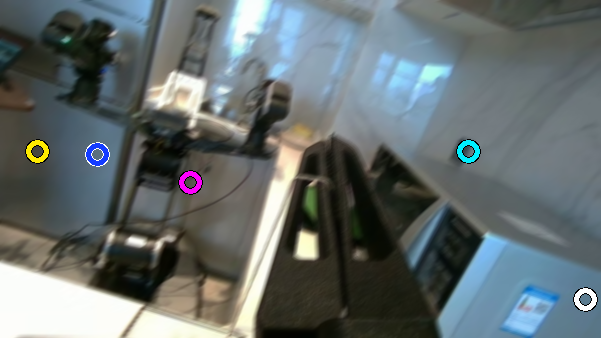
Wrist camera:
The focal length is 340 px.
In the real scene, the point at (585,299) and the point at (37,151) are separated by 6.1 ft, point to point.
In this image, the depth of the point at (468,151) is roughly 3.7 ft.
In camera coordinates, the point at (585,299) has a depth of 1.4 ft.
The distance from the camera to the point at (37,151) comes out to 4.9 ft.
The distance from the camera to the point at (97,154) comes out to 4.9 ft.
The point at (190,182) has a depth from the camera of 4.9 ft.
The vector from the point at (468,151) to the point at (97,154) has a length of 4.9 ft.
